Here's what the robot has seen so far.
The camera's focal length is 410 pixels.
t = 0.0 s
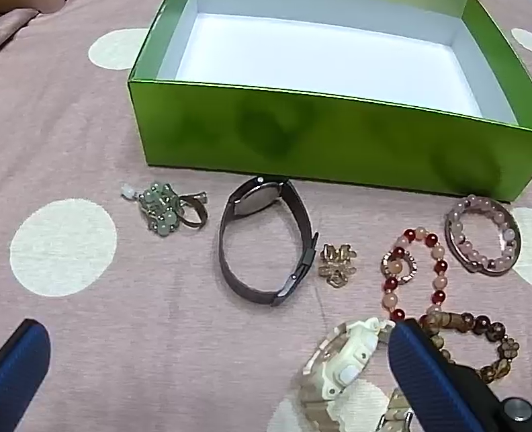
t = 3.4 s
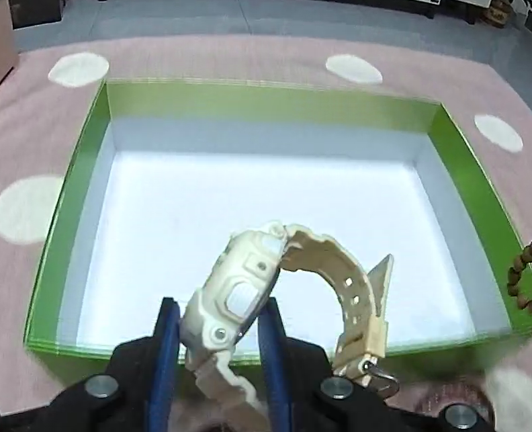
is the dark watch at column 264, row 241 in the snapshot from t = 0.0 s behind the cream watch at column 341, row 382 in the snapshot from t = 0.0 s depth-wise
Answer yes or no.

yes

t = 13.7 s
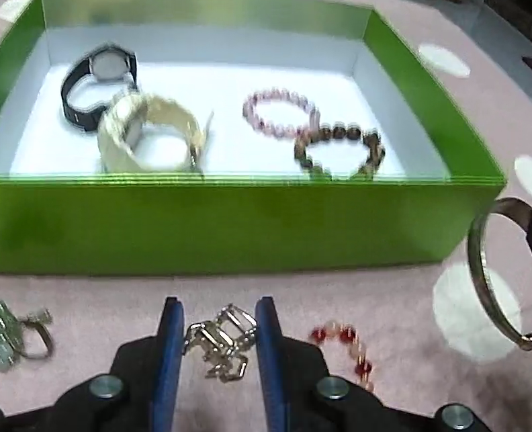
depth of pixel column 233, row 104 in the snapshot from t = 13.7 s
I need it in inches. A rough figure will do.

12

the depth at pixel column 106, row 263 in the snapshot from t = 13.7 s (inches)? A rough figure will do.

7

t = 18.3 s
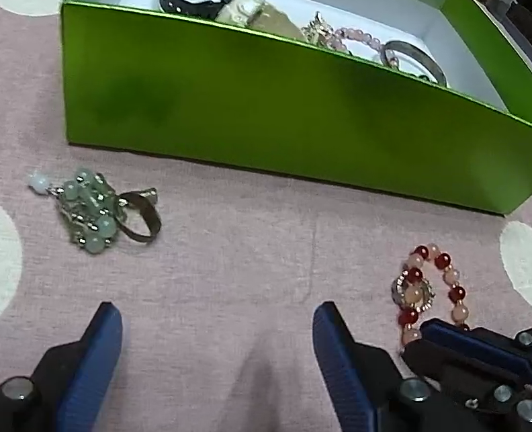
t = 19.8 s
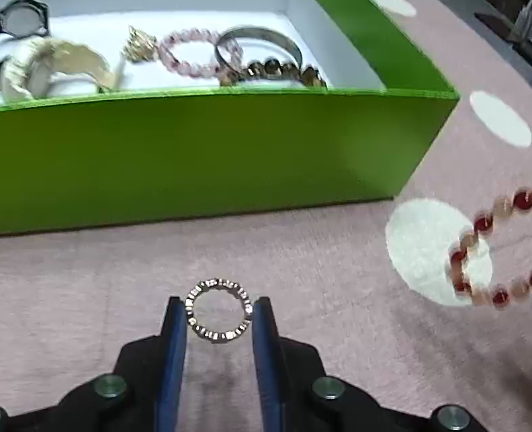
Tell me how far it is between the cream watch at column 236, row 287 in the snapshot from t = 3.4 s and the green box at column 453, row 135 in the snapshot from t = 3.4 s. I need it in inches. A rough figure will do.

11

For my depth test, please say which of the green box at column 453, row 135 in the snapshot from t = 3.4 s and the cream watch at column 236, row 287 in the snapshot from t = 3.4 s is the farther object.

green box

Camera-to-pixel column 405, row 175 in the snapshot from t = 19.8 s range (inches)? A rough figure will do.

8

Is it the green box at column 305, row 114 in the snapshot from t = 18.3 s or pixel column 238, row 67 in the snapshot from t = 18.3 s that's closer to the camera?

pixel column 238, row 67 in the snapshot from t = 18.3 s

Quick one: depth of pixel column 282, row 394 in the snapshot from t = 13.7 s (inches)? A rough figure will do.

3

